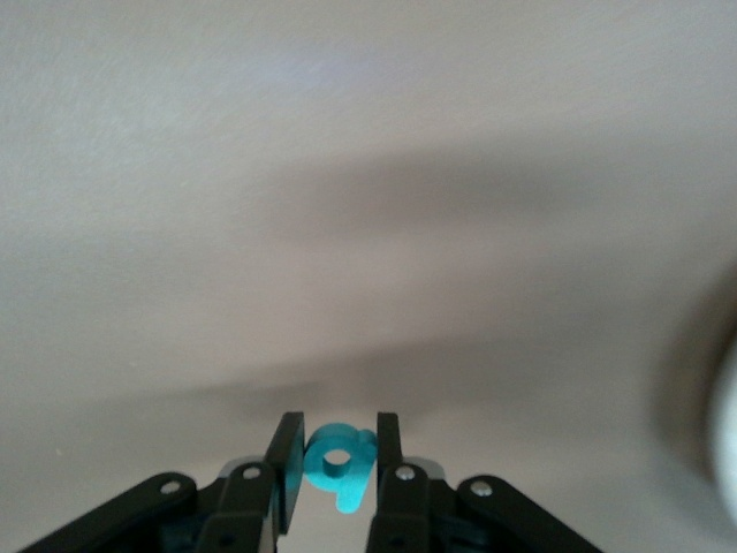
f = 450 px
- Could you check if the point at 260,392 is closer to the camera than 10 cm? (yes/no)
= no
- Could you check if the point at 453,252 is closer to the camera than 9 cm? (yes/no)
= no
- Could you check if the point at 169,365 is closer to the camera than 9 cm? (yes/no)
= no
- Could you check if the point at 158,146 is closer to the camera than 10 cm? (yes/no)
= no
- Could you check if the point at 420,101 is closer to the camera than 10 cm? (yes/no)
= no
- Could you check if the point at 57,467 is closer to the camera than 40 cm? (yes/no)
= yes
- Find the depth of the point at 655,17. (in cm) Digits only.
= 16.9
